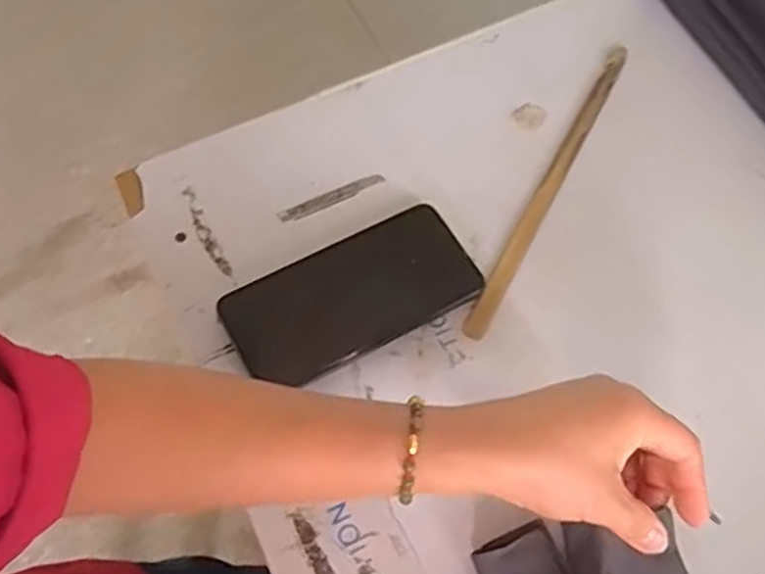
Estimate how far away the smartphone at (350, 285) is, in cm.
48.2
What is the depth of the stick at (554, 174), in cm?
52.0
